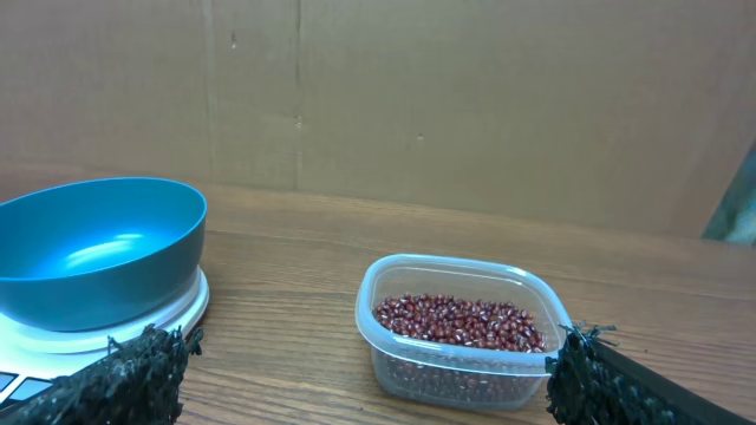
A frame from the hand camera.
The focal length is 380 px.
Q1. If the photo were rotated 180 degrees, which side would the blue bowl at (103, 236) end up on, left or right?
A: left
B: right
A1. B

Q2. Suppose the blue bowl at (103, 236) and a cup placed at the exact middle of the image trade positions. Which way does the cup travel, right or left?
A: left
B: right
A2. A

